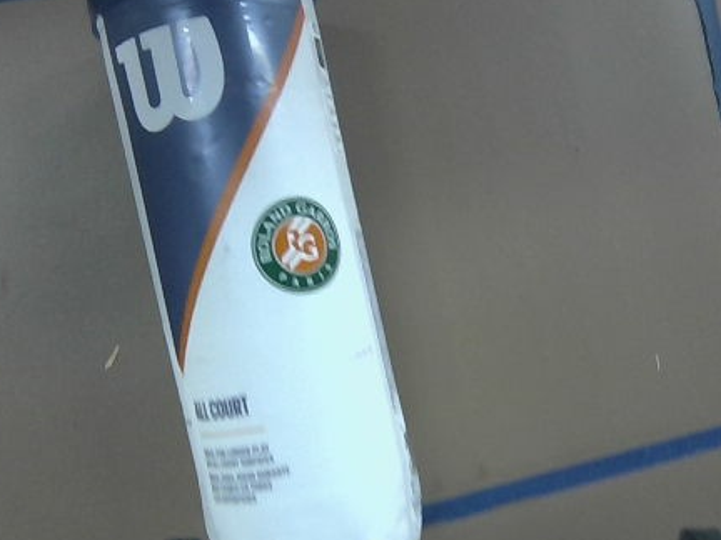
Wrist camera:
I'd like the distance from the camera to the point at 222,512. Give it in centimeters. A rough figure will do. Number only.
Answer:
25
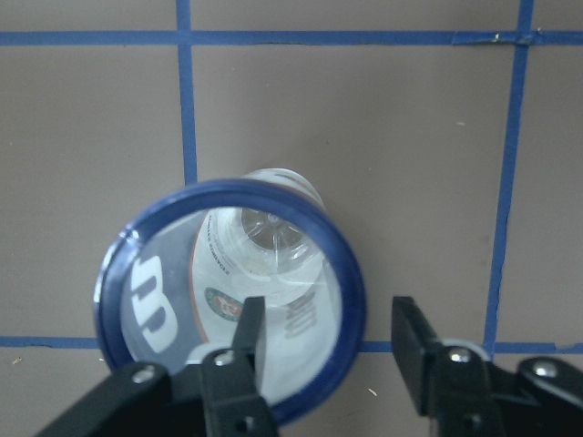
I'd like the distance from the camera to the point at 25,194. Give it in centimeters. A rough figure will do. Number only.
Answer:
32
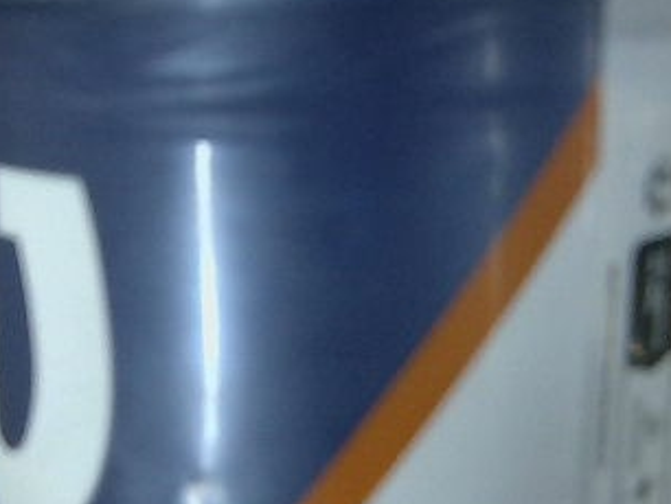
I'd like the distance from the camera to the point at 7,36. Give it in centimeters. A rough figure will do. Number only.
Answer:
8
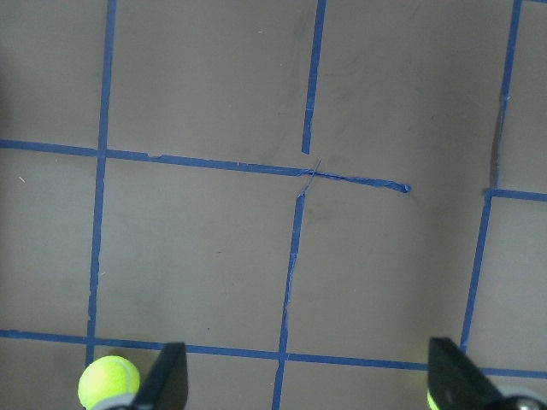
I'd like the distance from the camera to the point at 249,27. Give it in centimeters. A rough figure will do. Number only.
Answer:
46
